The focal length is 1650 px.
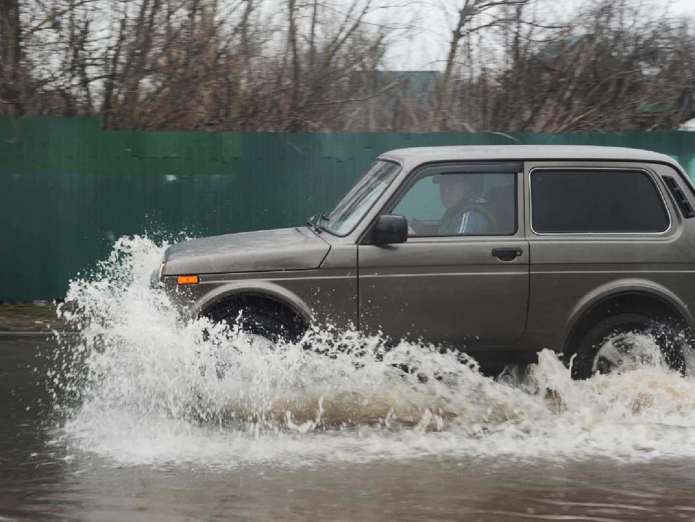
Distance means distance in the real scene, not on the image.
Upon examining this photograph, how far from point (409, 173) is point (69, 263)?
9955 mm

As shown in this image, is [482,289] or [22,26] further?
[22,26]

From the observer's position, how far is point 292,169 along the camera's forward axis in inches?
855

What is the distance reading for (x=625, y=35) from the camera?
27373 millimetres

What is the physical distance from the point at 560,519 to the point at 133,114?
52.4 feet

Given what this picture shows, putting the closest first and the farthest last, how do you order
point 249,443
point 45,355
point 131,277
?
point 249,443
point 45,355
point 131,277

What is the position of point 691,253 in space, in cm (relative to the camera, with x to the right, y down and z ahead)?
(253, -5, 1207)

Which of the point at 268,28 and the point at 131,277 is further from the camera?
the point at 268,28

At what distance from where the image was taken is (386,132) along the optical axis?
22.8m

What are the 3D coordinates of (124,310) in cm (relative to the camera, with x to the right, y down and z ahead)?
(-162, 36, 1192)

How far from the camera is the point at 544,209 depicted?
477 inches

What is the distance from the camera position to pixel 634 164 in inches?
485

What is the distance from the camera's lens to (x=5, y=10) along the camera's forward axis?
22.2 metres

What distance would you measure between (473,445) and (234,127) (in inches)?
552

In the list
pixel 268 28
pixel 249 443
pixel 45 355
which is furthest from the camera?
pixel 268 28

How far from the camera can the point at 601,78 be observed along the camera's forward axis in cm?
2649

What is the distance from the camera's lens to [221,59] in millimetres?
24647

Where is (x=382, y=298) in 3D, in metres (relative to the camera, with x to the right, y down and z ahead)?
(0.25, 0.27, 11.58)

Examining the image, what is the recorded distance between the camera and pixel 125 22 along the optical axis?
76.9 feet

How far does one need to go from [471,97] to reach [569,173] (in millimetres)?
14090

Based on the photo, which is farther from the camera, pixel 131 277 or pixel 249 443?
pixel 131 277

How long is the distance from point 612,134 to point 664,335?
400 inches

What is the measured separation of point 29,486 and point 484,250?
401 cm
